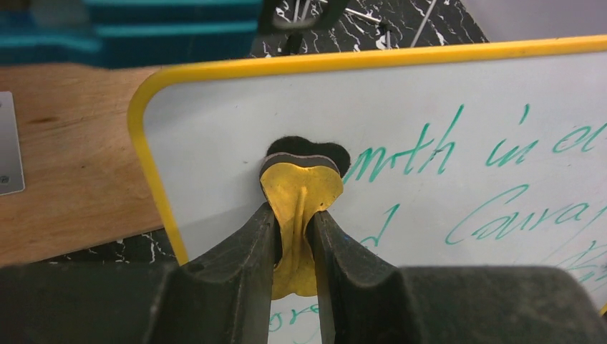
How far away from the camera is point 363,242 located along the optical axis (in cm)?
18.0

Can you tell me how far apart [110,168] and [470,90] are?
0.298 meters

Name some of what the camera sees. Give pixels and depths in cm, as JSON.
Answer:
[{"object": "yellow eraser", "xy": [300, 188], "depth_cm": 13.2}, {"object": "whiteboard", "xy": [215, 136], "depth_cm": 12.8}]

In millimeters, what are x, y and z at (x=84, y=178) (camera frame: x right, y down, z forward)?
(-195, 3, 280)

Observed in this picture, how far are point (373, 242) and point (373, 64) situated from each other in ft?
0.339

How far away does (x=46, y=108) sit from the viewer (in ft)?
0.953

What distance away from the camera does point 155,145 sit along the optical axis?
0.126m

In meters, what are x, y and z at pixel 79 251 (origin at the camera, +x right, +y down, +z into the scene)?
(-0.194, 0.068, 0.270)

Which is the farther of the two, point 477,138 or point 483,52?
point 477,138

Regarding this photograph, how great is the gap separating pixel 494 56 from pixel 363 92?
0.187 ft

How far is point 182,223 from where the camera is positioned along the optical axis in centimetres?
14.8

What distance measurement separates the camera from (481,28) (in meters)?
0.583

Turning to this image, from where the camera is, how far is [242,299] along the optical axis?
0.066 m

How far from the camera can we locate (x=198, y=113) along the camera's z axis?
12.1 cm

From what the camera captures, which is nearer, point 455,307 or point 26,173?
point 455,307

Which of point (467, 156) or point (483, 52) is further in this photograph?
point (467, 156)

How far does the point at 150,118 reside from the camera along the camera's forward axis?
119mm

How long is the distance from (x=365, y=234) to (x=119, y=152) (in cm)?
24.9
